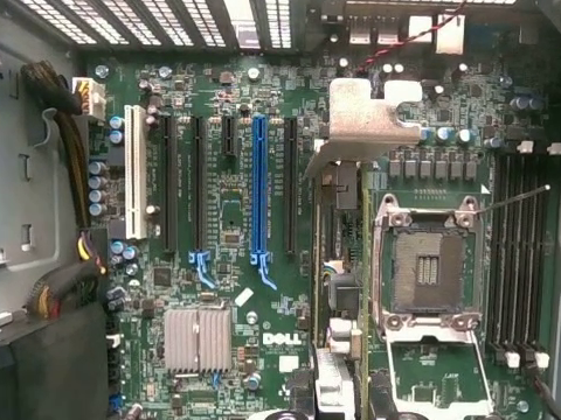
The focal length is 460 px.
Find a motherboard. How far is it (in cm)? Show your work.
Pixel: (248, 263)
Opposite edges: (108, 250), (554, 226)
Size in pixels = √((554 - 108)² + (250 - 226)²) = 447 px
Physical size ≈ 30.7 cm
Depth = focal length · physical size / size in pixels = 460 · 30.7 / 447 = 31.6 cm
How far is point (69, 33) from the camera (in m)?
0.270
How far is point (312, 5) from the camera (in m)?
0.268
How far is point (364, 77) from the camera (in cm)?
30.4
